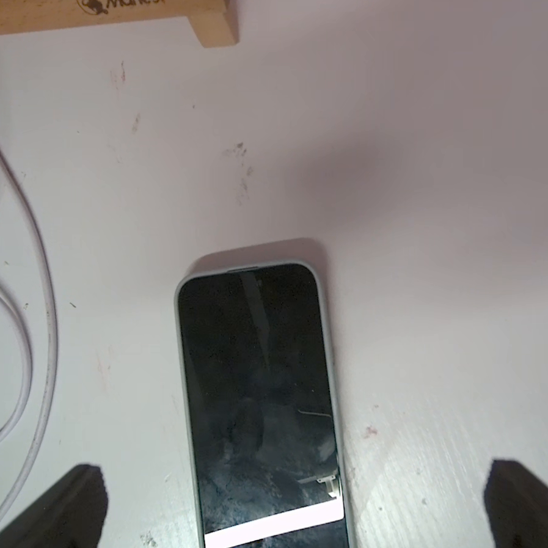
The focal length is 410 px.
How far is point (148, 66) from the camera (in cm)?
22.2
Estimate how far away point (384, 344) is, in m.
0.198
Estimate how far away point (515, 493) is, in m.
0.085
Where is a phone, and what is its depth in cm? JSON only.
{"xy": [254, 341], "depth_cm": 19.8}
